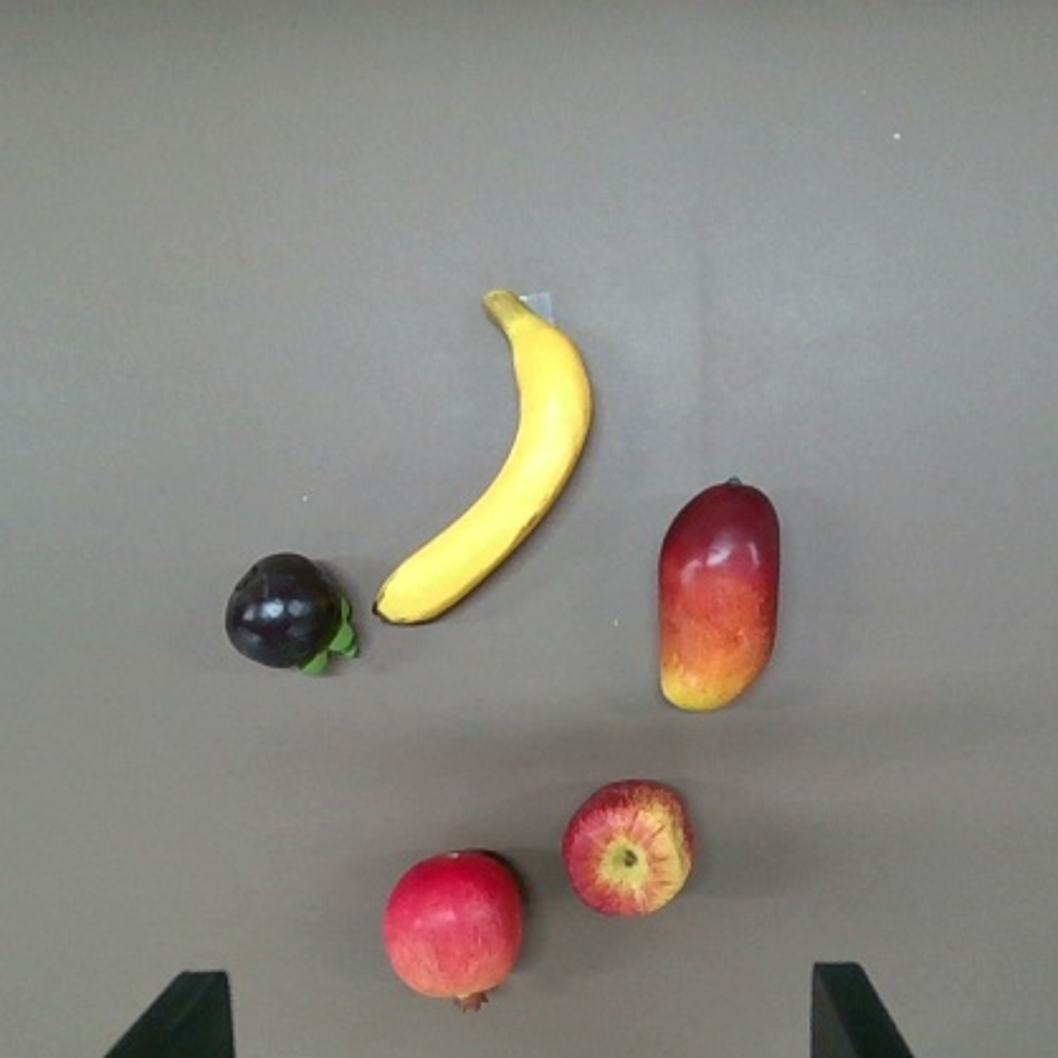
**Quick one: depth of the banana located at (477, 542)?**
51.8 cm

**How wide is the apple located at (628, 836), so I know how far to open the claw?**
7.0 cm

**Teleop here, how wide is the small all-red round fruit located at (456, 917) so I can set the jaws?**
7.4 cm

**Tell me the distance from the viewpoint to the apple located at (628, 836).**
50.8 cm

